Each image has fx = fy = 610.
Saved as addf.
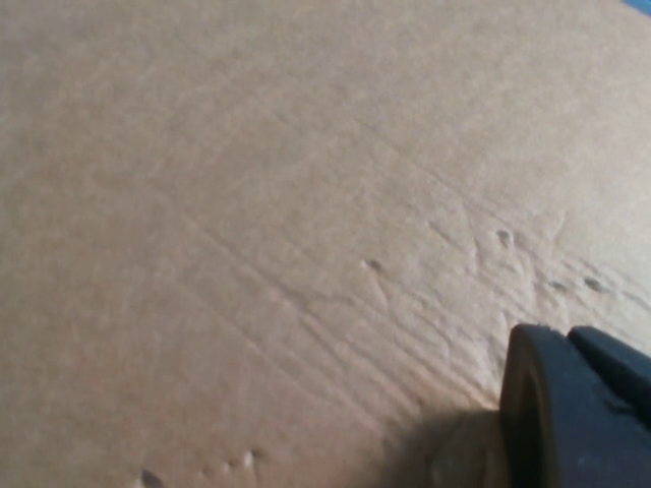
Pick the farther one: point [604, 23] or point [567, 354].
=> That's point [604, 23].
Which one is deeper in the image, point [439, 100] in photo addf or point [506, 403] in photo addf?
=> The more distant is point [439, 100] in photo addf.
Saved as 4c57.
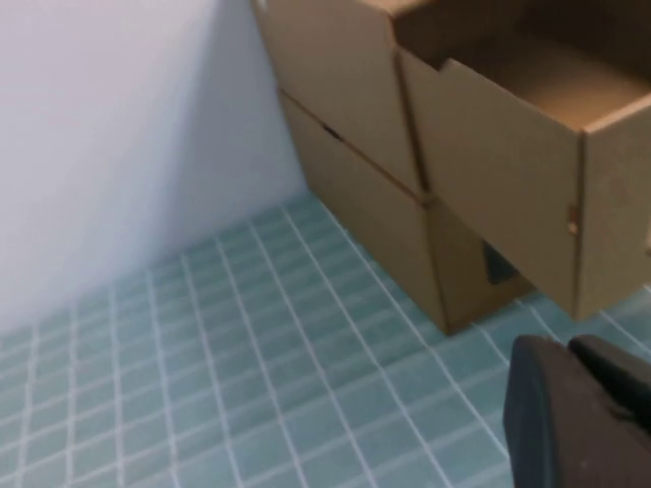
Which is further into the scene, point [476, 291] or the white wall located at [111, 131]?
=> That's the white wall located at [111, 131].
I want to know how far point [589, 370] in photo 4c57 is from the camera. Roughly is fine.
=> About 0.10 m from the camera.
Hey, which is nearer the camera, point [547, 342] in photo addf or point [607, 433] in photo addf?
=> It looks like point [607, 433] in photo addf is nearer.
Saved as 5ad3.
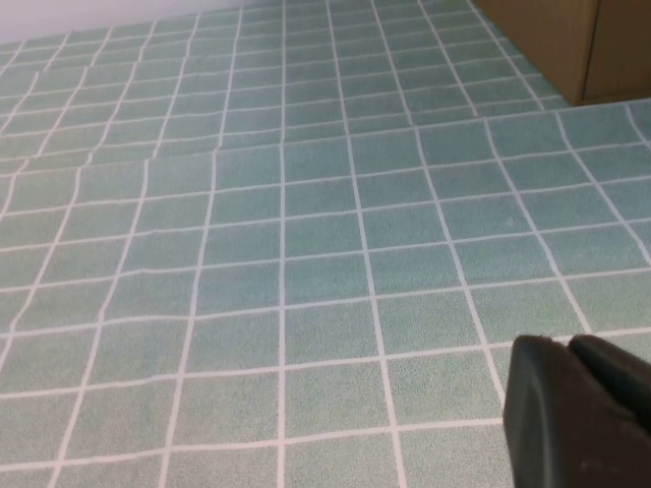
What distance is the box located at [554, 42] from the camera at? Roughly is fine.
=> I'd say 0.45 m.
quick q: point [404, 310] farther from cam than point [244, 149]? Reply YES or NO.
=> NO.
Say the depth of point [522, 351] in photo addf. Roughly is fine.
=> Point [522, 351] in photo addf sits about 0.11 m away.
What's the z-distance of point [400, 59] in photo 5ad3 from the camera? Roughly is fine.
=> Its depth is about 0.54 m.
